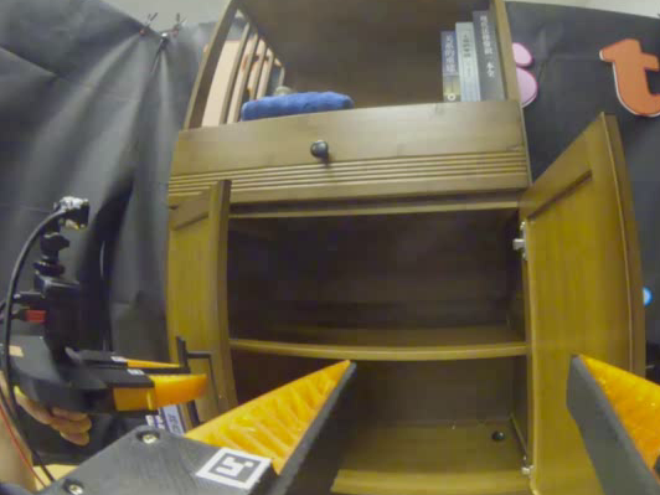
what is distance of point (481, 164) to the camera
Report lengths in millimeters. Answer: 450
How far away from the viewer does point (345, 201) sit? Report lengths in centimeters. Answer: 50.7
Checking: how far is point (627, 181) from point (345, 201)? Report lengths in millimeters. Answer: 354
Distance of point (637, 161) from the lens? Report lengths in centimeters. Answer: 71.6
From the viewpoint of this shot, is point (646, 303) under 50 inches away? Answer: yes
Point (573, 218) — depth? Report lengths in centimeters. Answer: 28.2
